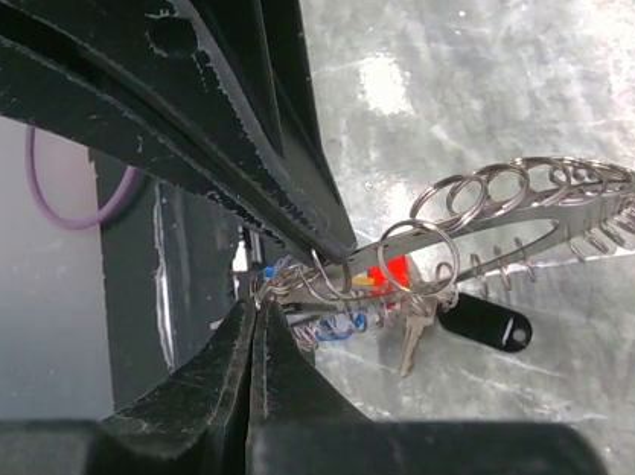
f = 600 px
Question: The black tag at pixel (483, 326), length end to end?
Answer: Around 43 millimetres

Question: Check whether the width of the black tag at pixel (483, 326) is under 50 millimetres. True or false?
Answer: True

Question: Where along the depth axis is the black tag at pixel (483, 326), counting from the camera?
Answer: Around 309 millimetres

